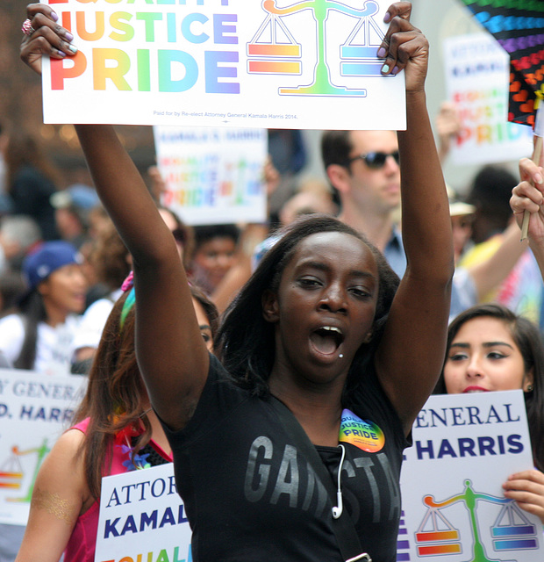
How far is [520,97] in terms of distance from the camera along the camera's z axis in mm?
5641

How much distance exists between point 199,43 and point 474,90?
786 centimetres

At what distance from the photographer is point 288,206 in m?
12.3

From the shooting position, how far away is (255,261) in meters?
8.89

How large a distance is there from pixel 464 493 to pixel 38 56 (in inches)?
96.2

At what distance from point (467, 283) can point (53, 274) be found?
3110 mm

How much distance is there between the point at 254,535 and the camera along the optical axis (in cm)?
396

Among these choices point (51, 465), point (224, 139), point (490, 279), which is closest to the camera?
point (51, 465)

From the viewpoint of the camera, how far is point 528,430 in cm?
620

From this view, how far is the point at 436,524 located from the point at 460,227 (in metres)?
5.53

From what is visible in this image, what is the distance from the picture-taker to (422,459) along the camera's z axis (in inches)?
238

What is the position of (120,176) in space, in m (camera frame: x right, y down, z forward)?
(-0.34, -0.23, 4.01)

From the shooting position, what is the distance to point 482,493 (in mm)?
5867

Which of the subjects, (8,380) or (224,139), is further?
(224,139)

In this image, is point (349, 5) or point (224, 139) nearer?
point (349, 5)

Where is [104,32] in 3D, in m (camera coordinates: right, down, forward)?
(-0.39, -0.58, 4.25)

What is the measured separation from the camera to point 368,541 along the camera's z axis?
4129 millimetres

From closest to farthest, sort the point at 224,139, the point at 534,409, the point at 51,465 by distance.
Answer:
the point at 51,465
the point at 534,409
the point at 224,139

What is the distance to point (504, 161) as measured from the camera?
38.9ft

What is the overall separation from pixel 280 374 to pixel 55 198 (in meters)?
13.3

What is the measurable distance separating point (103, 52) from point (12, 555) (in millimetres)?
3705

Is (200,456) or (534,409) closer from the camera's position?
(200,456)

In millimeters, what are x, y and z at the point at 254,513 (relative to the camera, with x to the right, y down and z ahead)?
(-39, 509, 3961)
